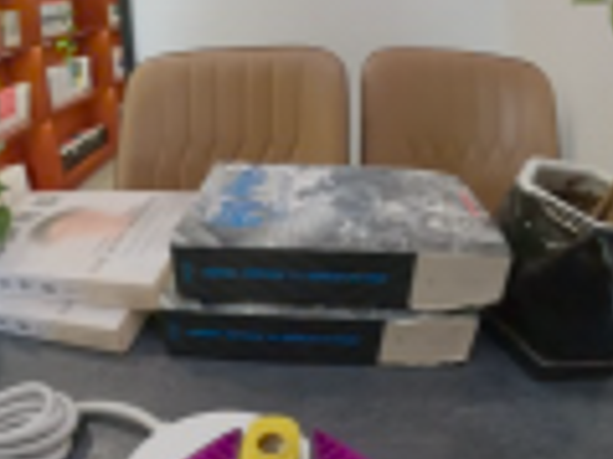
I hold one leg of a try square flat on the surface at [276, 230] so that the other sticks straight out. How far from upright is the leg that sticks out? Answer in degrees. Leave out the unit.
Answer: 1
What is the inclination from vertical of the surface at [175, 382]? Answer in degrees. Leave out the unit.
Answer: 90
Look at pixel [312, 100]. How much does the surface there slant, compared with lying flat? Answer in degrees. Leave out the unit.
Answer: 77
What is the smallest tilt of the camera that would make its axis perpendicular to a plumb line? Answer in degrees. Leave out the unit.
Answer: 28
